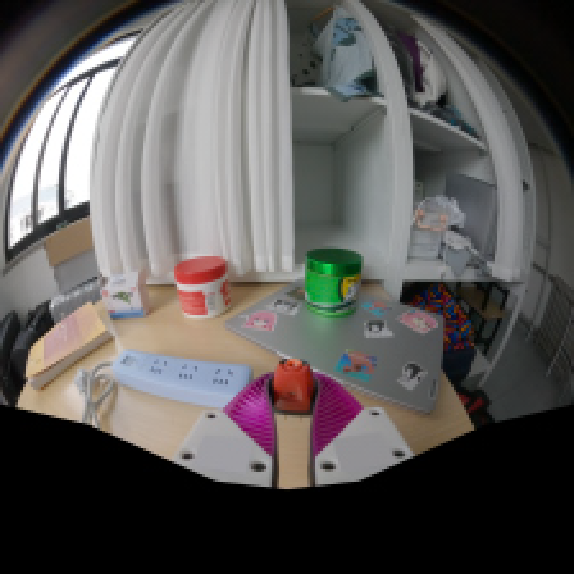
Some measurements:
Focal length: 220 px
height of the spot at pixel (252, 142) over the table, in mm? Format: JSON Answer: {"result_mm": 296}
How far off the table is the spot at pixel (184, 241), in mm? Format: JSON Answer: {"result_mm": 112}
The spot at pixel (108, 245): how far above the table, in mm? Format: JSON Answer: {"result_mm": 140}
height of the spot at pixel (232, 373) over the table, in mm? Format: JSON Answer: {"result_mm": 31}
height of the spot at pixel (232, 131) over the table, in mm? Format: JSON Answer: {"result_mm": 322}
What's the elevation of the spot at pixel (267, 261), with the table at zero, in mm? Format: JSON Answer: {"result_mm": 70}
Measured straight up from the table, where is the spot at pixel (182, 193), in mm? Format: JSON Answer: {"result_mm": 214}
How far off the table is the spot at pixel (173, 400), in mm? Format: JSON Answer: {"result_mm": 0}
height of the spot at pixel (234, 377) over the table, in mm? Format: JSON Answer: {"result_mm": 30}
